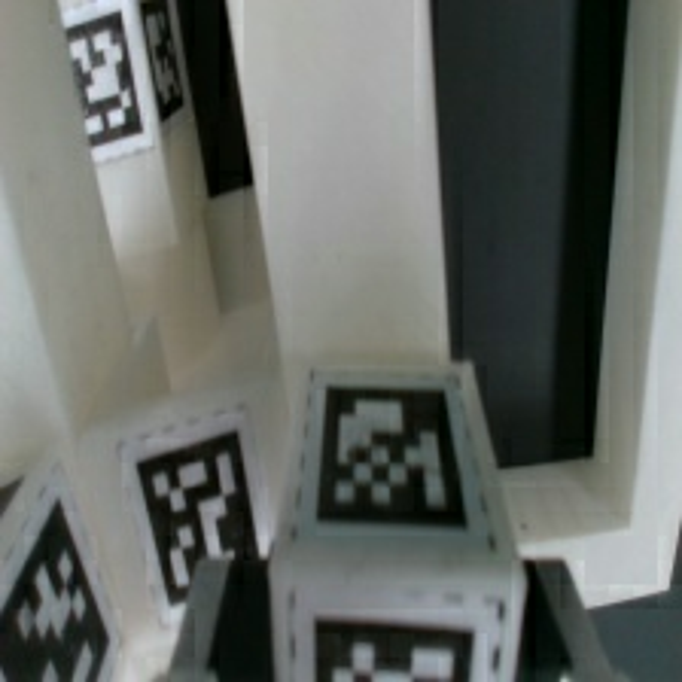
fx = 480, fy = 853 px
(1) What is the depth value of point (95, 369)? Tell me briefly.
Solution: From the lens, point (95, 369) is about 0.109 meters away.
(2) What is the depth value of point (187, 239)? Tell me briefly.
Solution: From the lens, point (187, 239) is about 0.179 meters away.
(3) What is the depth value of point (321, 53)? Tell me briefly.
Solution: From the lens, point (321, 53) is about 0.080 meters away.
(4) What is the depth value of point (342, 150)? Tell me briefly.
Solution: From the lens, point (342, 150) is about 0.084 meters away.
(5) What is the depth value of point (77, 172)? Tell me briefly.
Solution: From the lens, point (77, 172) is about 0.113 meters away.
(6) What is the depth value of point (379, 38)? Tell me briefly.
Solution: From the lens, point (379, 38) is about 0.080 meters away.
